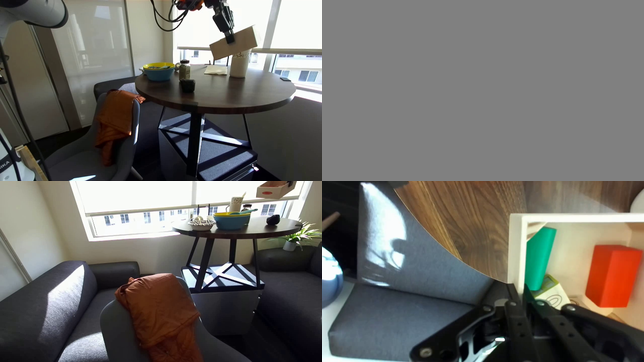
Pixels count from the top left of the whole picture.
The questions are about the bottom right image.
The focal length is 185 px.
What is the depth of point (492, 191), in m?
0.286
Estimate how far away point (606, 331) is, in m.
0.101
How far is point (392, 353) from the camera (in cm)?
104.5
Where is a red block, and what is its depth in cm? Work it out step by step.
Location: (611, 276)
Endpoints: (606, 307), (619, 244)
Span in the image = √((619 - 606)² + (307 - 244)²) = 64 px
True span ≈ 6.9 cm
Distance from the camera = focal length × true span / span in the image = 185 × 6.9 / 64 = 19.9 cm
